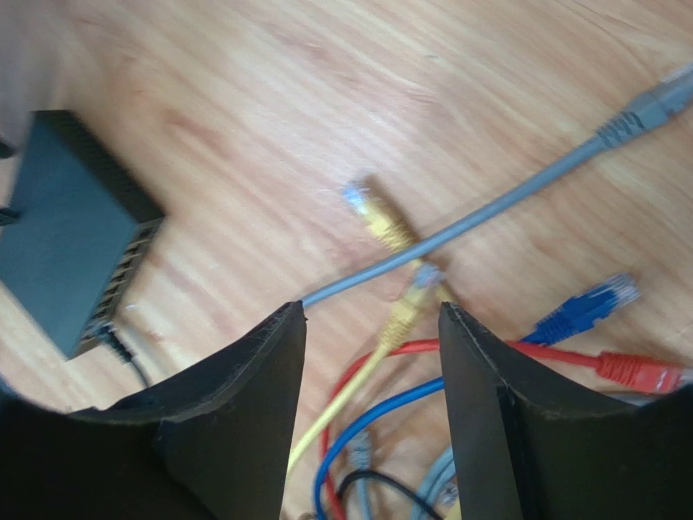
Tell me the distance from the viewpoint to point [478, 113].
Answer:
20 centimeters
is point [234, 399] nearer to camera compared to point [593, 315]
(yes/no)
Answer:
Yes
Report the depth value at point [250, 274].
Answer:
29 centimeters
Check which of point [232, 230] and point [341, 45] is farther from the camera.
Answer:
Point [232, 230]
